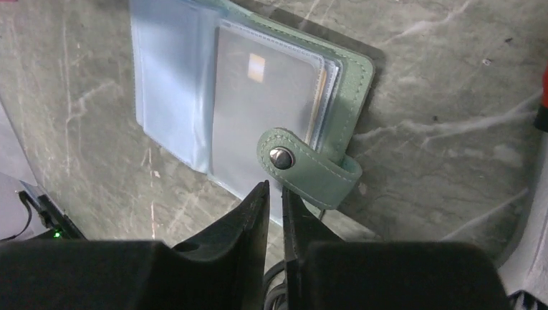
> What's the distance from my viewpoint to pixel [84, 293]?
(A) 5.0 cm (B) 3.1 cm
B
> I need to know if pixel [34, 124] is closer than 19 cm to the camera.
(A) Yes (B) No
B
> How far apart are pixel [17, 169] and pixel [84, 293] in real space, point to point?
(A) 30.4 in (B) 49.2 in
A
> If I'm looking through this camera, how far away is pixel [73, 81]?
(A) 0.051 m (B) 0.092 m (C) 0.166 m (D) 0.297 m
D
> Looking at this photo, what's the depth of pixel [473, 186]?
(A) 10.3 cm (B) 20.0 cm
A
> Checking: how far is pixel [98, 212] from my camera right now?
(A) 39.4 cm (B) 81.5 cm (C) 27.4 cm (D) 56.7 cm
A
